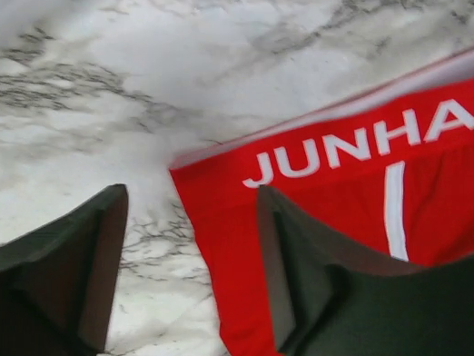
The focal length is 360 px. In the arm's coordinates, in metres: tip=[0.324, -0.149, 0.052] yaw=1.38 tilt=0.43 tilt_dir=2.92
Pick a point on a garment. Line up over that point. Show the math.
Garment: at (398, 172)
Going straight down, the gripper lands at: (193, 153)
Gap right in the image ≈ 0.107 m
Gap up in the image ≈ -0.010 m
Image right, in the arm's axes = (cos(yaw), sin(yaw)) = (cos(1.38), sin(1.38)) = (0.190, 0.982)
Image up, in the arm's axes = (-sin(yaw), cos(yaw)) = (-0.982, 0.190)
Move = gap right × image right + gap up × image up = 0.107 × (0.190, 0.982) + (-0.010) × (-0.982, 0.190) = (0.030, 0.103) m
New position = tip + move = (0.324, -0.149) + (0.030, 0.103) = (0.354, -0.046) m
Distance to move = √(0.030² + 0.103²) = 0.107 m
Lined up to begin with (within 0.02 m)? 0.107 ≥ 0.02, so no
